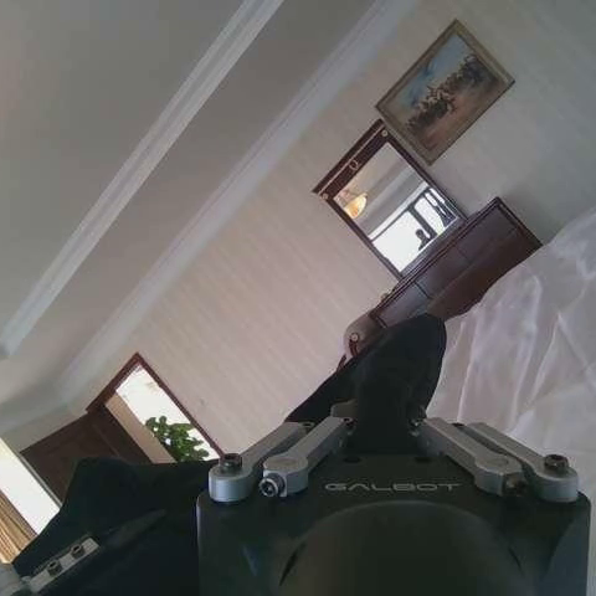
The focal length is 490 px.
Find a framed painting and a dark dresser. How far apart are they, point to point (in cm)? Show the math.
Framed painting: at (455, 81), depth ≈ 340.2 cm
Dark dresser: at (469, 260), depth ≈ 313.2 cm
Difference in the image plane ≈ 128.3 cm
Depth difference = 340.2 − 313.2 = 27.0 cm
Distance = √(difference in the image plane² + depth difference²) = √(128.3² + 27.0²) = 131.1 cm
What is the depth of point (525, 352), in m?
0.768
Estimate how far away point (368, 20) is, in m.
3.444
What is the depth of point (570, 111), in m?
3.242
